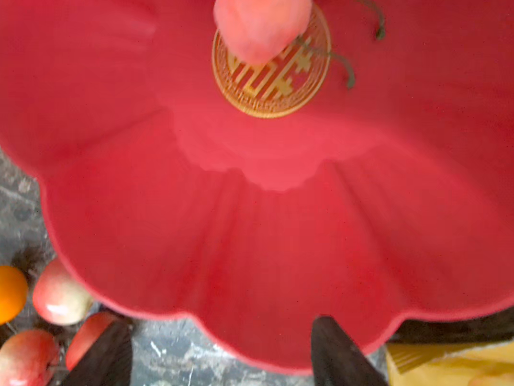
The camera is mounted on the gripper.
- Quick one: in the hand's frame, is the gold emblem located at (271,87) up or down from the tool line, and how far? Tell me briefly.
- It's 41 millimeters up.
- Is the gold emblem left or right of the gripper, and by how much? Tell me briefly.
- 25 millimeters to the right, roughly.
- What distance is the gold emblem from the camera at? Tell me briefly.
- I'd say 168 millimeters.
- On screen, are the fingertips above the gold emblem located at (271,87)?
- No.
